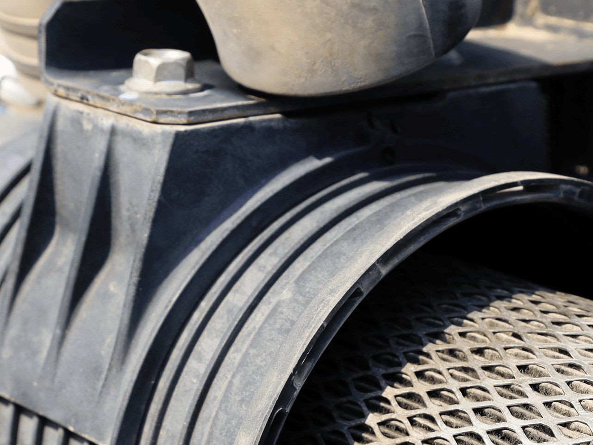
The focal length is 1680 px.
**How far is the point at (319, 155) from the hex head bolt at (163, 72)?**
5.7 cm.

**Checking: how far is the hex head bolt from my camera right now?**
55.1 cm.

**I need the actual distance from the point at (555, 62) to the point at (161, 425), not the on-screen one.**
21.4 cm.

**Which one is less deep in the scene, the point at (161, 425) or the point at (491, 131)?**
The point at (161, 425).

